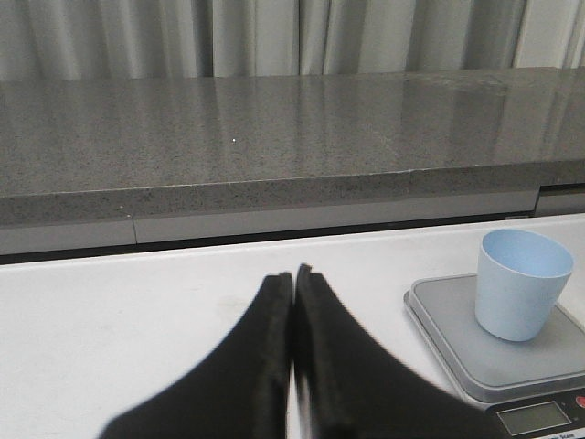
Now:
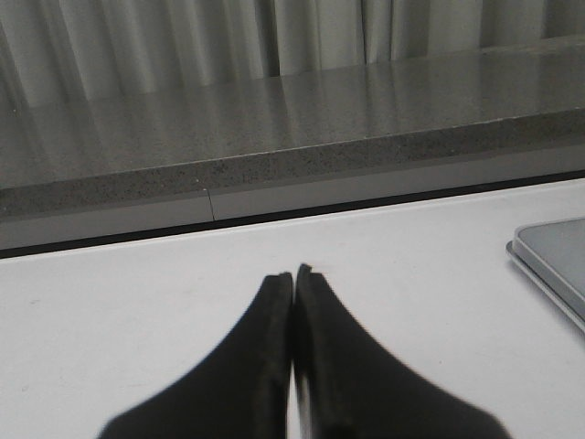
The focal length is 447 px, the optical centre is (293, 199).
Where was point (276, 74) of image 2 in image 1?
[210, 74]
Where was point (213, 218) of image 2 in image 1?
[135, 241]
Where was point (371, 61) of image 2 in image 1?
[305, 73]
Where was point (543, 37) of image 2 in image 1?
[462, 64]
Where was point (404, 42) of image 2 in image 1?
[337, 58]
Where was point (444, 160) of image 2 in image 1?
[360, 200]
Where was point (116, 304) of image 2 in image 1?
[30, 338]
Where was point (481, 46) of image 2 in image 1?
[406, 69]
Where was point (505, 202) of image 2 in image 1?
[409, 243]
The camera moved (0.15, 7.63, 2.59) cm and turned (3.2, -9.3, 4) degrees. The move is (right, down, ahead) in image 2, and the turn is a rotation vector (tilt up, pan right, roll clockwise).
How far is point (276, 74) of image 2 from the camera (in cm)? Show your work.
Same point in image 1: (210, 74)
Lens distortion: small
Corrected for the turn = (210, 74) rotated by (-3.2, 9.3, -4) degrees = (277, 106)
Shift in y = 106 - 74 = 32 px
Pixels from centre = 106 - 199 = -93 px
Depth = (focal length * move down - pixels from centre * move ahead) / shift = (447 * 7.63 - (-93) * 2.59) / 32 = (3410.61 - (-240.87)) / 32 = 3651.48 / 32 = 114.1 cm
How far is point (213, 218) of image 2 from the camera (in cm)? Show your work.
Same point in image 1: (135, 241)
Lens distortion: small
Corrected for the turn = (135, 241) rotated by (-3.2, 9.3, -4) degrees = (216, 272)
Shift in y = 272 - 218 = 54 px
Pixels from centre = 272 - 199 = 73 px
Depth = (focal length * move down - pixels from centre * move ahead) / shift = (447 * 7.63 - 73 * 2.59) / 54 = (3410.61 - 189.07) / 54 = 3221.54 / 54 = 59.7 cm
